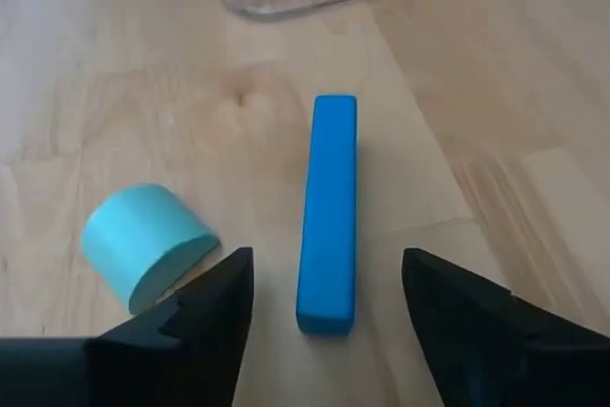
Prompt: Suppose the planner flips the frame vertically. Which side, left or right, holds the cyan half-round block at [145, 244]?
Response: Left.

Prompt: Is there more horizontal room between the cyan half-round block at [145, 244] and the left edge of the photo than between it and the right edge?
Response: No.

